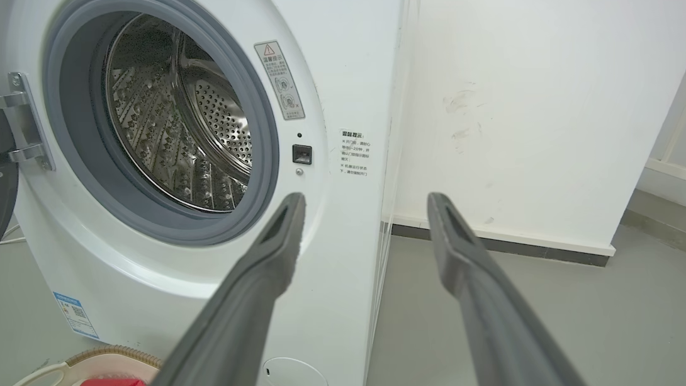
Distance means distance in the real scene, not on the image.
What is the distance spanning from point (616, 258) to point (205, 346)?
1.299m

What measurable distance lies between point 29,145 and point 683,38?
1316mm

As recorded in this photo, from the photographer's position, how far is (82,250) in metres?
0.515

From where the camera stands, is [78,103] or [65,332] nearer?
[78,103]

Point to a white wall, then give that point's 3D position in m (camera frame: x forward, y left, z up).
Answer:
(545, 87), at (0.764, -0.529, 0.275)

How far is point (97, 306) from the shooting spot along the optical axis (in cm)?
58.2

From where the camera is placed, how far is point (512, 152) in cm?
85.1

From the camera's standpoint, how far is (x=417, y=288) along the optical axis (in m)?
0.843

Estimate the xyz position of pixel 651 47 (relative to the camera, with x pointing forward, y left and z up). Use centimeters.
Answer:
(66.6, -74.5, 35.2)

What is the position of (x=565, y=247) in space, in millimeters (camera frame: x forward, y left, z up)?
(912, -688, -170)

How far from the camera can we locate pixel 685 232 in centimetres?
100.2

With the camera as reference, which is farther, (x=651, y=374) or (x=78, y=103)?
(x=651, y=374)

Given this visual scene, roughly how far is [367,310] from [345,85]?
0.293 m

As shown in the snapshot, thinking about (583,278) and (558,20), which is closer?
(558,20)

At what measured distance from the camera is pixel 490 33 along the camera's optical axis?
2.455 ft

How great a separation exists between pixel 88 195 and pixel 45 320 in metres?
0.466

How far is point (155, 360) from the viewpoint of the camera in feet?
1.581

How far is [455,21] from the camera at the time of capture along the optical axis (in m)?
0.758
